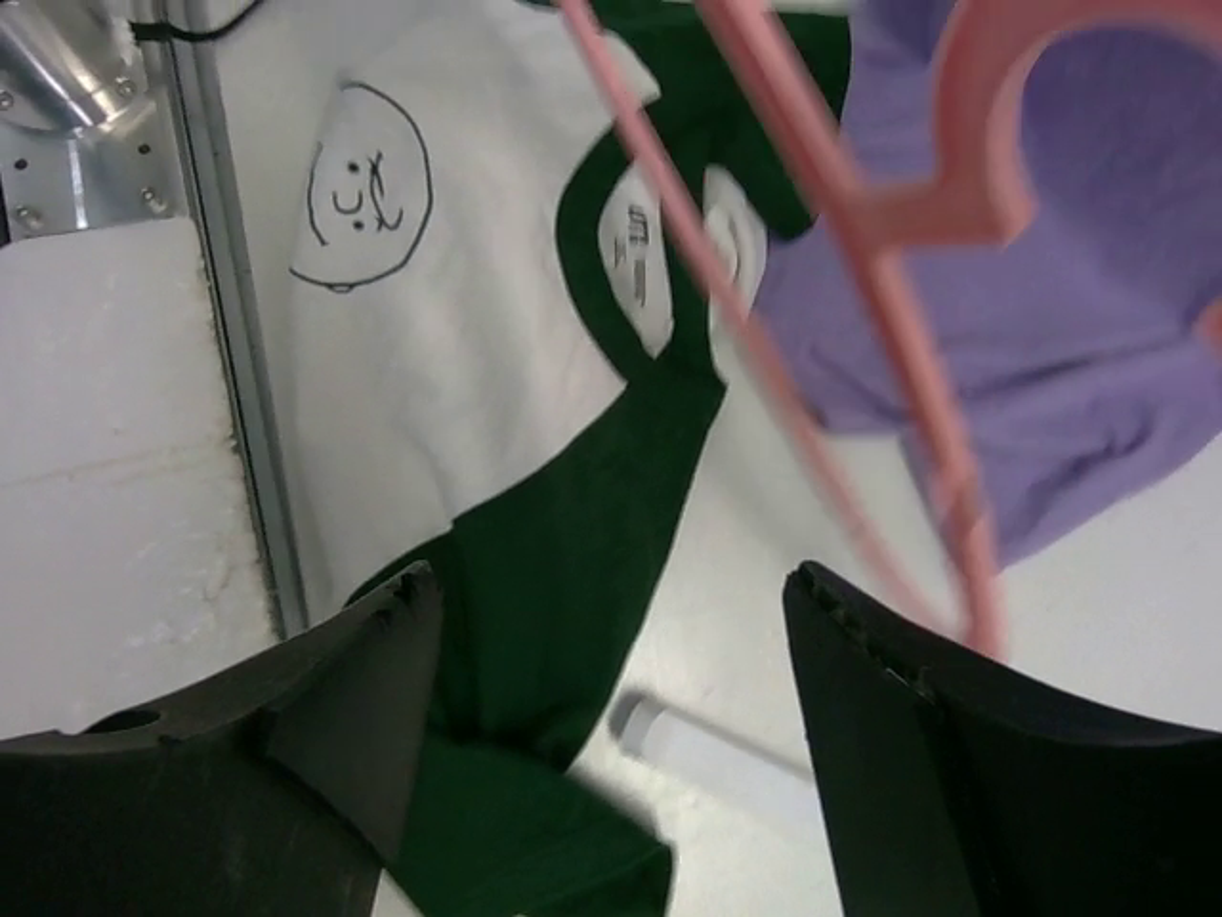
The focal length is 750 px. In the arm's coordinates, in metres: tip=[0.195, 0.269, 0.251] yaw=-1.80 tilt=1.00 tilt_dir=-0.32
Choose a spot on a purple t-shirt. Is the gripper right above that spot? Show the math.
Purple t-shirt: pixel (1083, 371)
Going straight down, the gripper lands at: (545, 581)
Error right in the image ≈ 0.333 m
Error up in the image ≈ 0.127 m
Image right, in the arm's axes = (cos(yaw), sin(yaw)) = (cos(-1.80), sin(-1.80)) = (-0.227, -0.974)
Image up, in the arm's axes = (-sin(yaw), cos(yaw)) = (0.974, -0.227)
Move = error right × image right + error up × image up = 0.333 × (-0.227, -0.974) + 0.127 × (0.974, -0.227) = (0.048, -0.353) m
Target = tip + move = (0.195, 0.269) + (0.048, -0.353) = (0.243, -0.084) m
Distance to move = √(0.048² + (-0.353)²) = 0.356 m
Lined up (within 0.02 m)? 0.356 ≥ 0.02, so no
